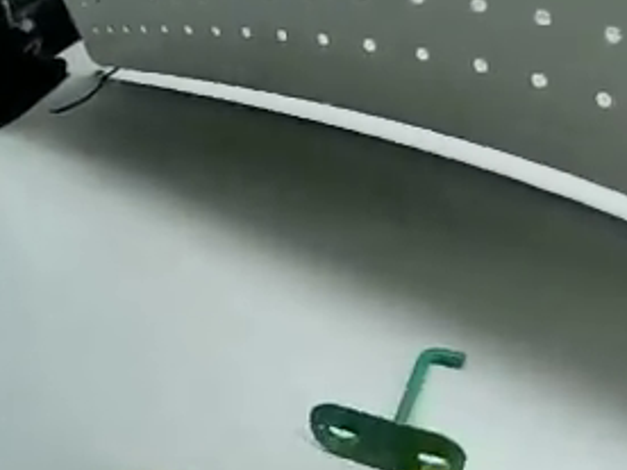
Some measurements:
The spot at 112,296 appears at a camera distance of 195 mm.
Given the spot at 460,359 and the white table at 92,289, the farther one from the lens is the white table at 92,289.
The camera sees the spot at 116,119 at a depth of 316 mm.
